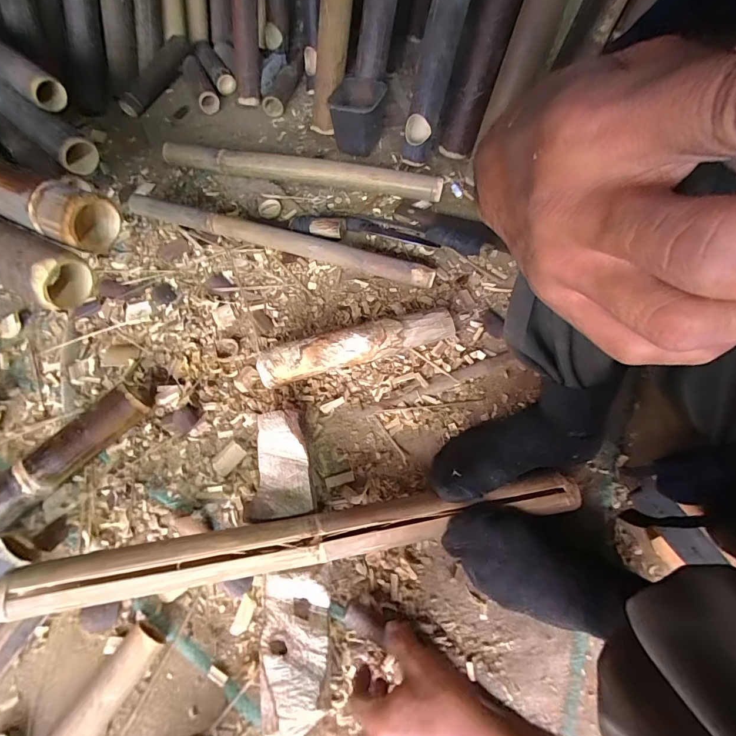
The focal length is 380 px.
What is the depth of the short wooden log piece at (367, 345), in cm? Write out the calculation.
Edge pixels: (258, 373), (453, 318)
Physical size ≈ 32.9 cm
Apparent size = sqrt((453 - 258)^2 + (373 - 318)^2) = 203 px
Distance from the camera = focal length * physical size / apparent size = 380 * 32.9 / 203 = 61.6 cm
